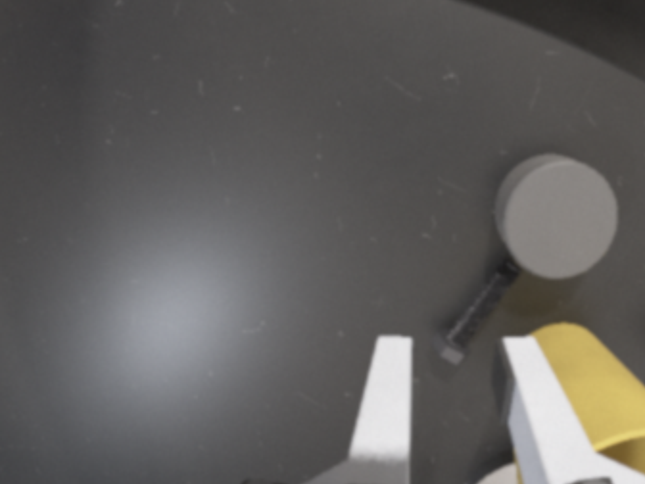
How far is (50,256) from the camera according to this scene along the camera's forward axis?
22.6cm

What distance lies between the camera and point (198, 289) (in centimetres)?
21.0

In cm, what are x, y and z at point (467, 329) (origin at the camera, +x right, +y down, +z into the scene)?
(6.1, 3.7, 17.7)

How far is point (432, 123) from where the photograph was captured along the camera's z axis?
6.52 inches

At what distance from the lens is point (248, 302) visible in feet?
0.679

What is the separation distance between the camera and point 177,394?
0.776 ft

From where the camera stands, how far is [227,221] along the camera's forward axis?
196mm

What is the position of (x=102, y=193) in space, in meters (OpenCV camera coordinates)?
(-0.111, -0.025, 0.205)

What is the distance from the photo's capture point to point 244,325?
0.694 feet

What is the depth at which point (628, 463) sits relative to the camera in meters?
0.135
